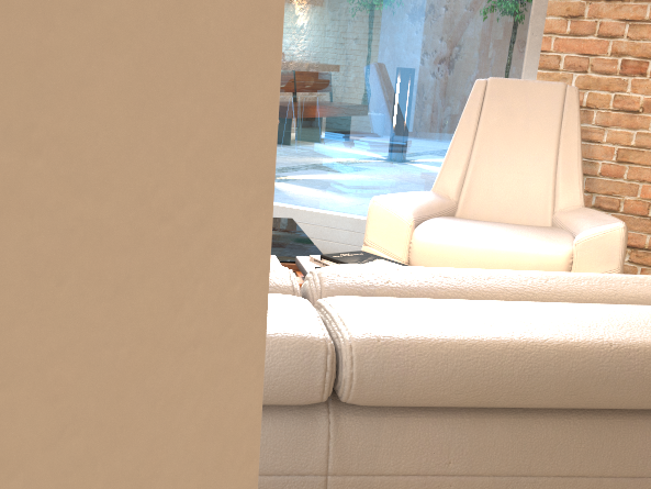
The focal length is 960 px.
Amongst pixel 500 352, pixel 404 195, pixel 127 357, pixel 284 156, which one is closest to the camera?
pixel 127 357

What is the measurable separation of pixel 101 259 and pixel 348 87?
4896 mm

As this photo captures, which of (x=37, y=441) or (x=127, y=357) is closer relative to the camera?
(x=37, y=441)

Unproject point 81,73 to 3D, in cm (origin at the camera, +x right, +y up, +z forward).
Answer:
(-13, 9, 52)

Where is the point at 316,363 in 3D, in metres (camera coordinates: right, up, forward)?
(-0.01, -0.14, 1.12)

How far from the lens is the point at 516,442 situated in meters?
1.21

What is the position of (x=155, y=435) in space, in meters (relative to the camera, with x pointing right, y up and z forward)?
(-0.11, -0.12, 0.61)

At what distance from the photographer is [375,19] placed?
5249 mm

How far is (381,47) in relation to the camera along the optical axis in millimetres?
5251

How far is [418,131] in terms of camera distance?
5.19 metres

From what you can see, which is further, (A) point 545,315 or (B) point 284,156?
(B) point 284,156

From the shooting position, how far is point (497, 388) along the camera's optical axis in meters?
1.17

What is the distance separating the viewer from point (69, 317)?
20.8 inches

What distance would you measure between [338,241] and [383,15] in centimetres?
115

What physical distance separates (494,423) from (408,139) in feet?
13.4

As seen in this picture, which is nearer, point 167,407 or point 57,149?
point 57,149

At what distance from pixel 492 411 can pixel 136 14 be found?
0.81 metres

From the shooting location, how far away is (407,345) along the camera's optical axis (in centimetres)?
115

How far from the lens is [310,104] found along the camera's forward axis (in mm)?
5494

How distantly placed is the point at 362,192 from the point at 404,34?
81cm

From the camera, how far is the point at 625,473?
1.24 m

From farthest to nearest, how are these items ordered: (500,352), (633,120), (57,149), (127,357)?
(633,120)
(500,352)
(127,357)
(57,149)

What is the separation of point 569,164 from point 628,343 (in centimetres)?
323
